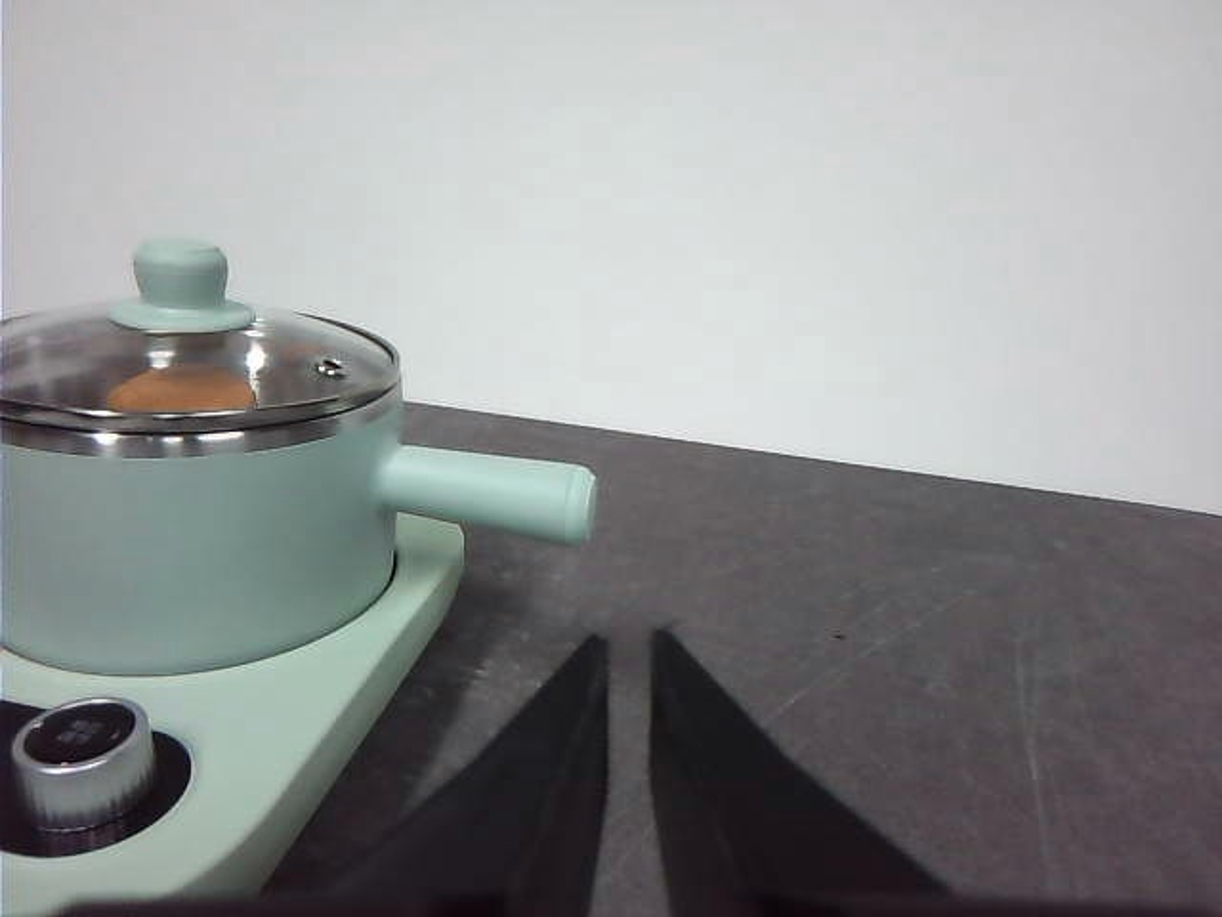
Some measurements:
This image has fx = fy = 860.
Looking at the pot handle located at (487, 493), how wide is it?
(A) 1.1 inches
(B) 2.2 inches
(A) 1.1 inches
Taking depth into account, what's the distance between the orange-brown potato located at (182, 392) and the pot handle located at (487, 493)?
(A) 8.5 inches
(B) 4.2 inches
(B) 4.2 inches
What length does the pot handle located at (487, 493) have?
(A) 3.3 inches
(B) 1.9 inches
(A) 3.3 inches
Can you tell how far the pot handle located at (487, 493) is from the camera?
(A) 19.2 inches
(B) 8.5 inches
(C) 5.6 inches
(D) 12.8 inches
(D) 12.8 inches
